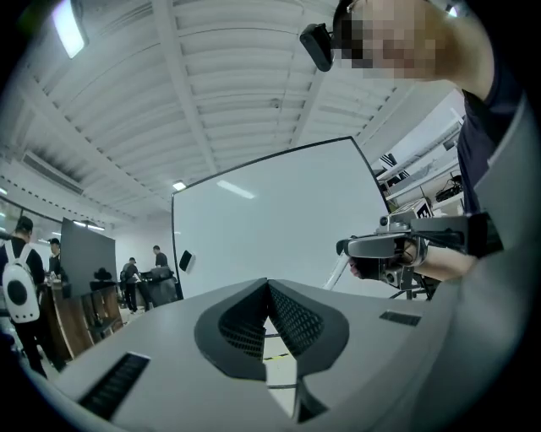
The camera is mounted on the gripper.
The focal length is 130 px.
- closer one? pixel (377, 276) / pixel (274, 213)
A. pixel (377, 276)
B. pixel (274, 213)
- A
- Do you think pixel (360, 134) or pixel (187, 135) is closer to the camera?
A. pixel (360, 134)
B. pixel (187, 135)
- B
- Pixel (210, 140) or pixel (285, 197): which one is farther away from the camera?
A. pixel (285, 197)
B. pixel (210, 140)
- B
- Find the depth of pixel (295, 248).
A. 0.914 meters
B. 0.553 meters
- B
